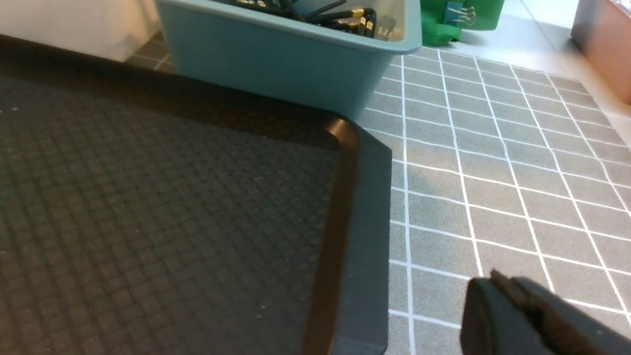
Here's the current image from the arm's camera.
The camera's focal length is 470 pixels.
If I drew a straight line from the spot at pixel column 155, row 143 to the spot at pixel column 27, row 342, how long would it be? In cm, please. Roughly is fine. 17 cm
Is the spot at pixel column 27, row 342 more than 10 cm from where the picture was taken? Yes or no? yes
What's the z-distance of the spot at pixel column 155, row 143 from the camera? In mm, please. 363 mm
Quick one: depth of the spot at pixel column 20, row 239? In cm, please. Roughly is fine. 27 cm
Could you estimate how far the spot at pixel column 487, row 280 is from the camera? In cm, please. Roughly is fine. 10 cm
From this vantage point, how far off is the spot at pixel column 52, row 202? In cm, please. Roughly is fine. 30 cm
